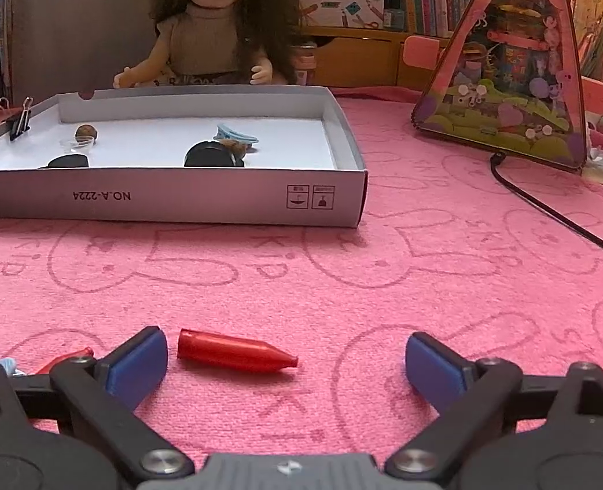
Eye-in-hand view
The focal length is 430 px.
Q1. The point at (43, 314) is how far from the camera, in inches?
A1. The depth is 6.7 inches.

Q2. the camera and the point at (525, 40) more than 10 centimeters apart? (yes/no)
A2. yes

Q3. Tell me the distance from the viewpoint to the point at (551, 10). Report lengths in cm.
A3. Its depth is about 31.0 centimeters.

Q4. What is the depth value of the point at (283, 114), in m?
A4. It's about 0.432 meters away.

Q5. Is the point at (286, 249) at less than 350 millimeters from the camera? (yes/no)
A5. yes

